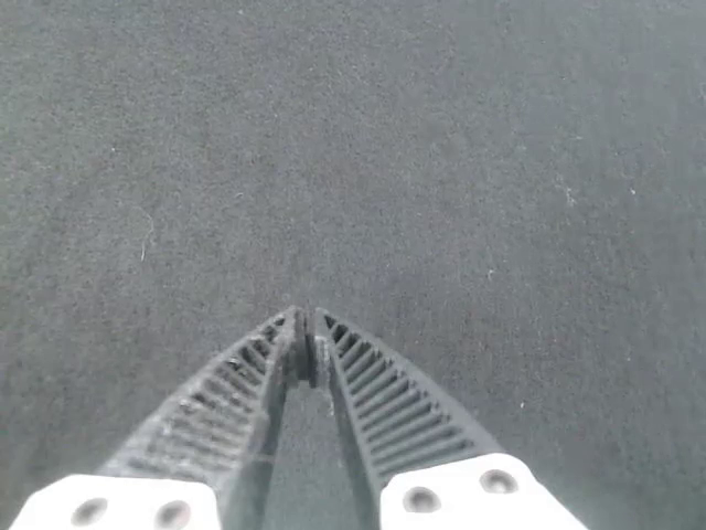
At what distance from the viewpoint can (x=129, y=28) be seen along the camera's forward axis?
0.208 metres

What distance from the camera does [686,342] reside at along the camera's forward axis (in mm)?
184

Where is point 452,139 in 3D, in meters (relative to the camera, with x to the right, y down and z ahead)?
(0.043, -0.048, 0.204)

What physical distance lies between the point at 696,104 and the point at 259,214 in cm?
19.8

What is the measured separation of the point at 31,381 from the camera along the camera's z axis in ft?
0.526

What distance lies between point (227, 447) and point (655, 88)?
235mm

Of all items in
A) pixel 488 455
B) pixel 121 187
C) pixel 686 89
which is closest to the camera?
pixel 488 455

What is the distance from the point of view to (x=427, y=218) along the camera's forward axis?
0.191 meters

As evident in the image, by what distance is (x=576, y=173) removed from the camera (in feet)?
0.669

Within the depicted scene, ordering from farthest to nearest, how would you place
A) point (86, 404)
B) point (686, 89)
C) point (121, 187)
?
1. point (686, 89)
2. point (121, 187)
3. point (86, 404)

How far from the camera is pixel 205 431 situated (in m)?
0.087

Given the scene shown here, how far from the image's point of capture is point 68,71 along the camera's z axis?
0.199 meters

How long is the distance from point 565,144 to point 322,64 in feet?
0.348

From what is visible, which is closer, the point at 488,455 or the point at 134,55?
the point at 488,455

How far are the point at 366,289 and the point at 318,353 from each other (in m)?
0.064

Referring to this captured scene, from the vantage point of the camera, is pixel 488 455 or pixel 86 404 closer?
pixel 488 455

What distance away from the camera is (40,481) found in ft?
0.496

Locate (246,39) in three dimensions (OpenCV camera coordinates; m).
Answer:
(-0.042, -0.092, 0.211)

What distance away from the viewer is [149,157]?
0.622 feet

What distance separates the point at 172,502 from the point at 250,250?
4.56 inches

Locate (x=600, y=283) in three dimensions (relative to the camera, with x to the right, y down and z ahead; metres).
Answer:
(0.095, 0.010, 0.189)

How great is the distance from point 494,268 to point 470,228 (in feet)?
0.059

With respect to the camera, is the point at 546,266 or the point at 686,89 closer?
the point at 546,266
